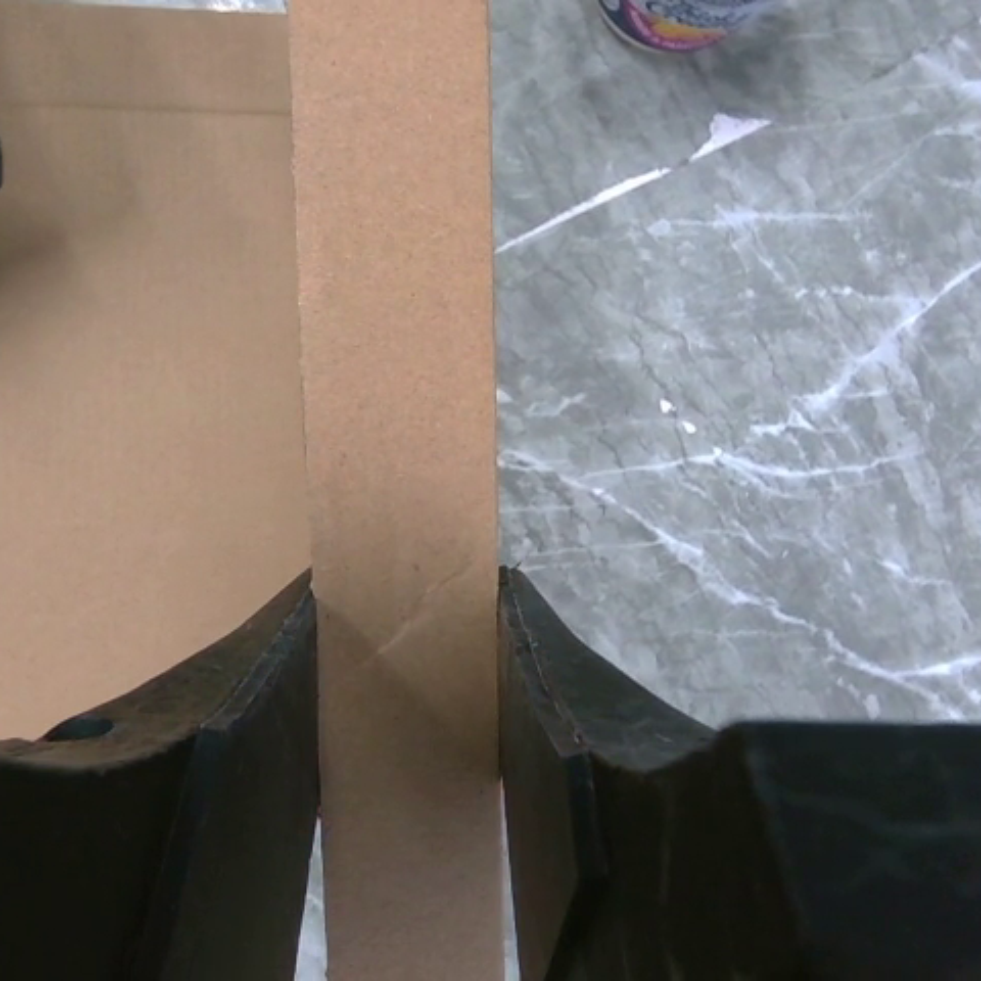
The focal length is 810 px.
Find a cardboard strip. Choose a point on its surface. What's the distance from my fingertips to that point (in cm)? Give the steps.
Where the fingertips would meet: pixel (413, 586), depth ≈ 14.9 cm
Cardboard strip: pixel (389, 76), depth ≈ 11.7 cm
Ahead = object depth − fingertip depth = 11.7 − 14.9 = -3.2 cm
Right of the fingertips ≈ -0.2 cm
Down from the fingertips ≈ -7.8 cm
Straight-line distance = √(ahead² + right² + down²) = √((-3.2)² + (-0.2)² + (-7.8)²) = 8.4 cm
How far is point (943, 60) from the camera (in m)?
0.265
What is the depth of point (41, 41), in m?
0.232
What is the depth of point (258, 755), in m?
0.086
